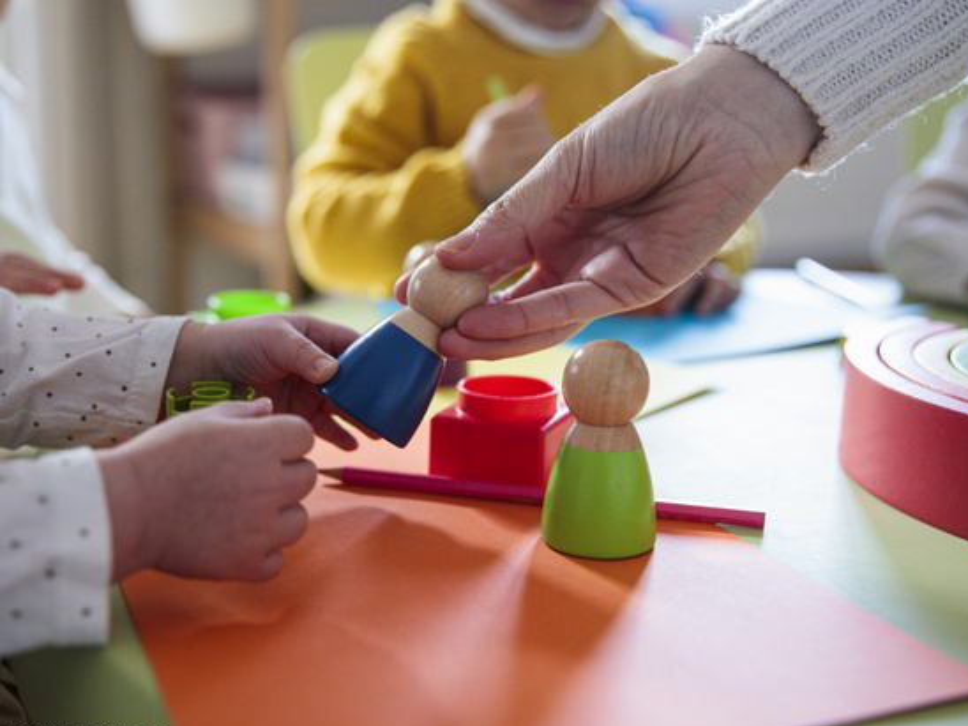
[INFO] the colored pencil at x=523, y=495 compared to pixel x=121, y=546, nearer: pixel x=121, y=546
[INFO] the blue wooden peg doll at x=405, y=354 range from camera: 51.5cm
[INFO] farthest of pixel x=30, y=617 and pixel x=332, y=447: pixel x=332, y=447
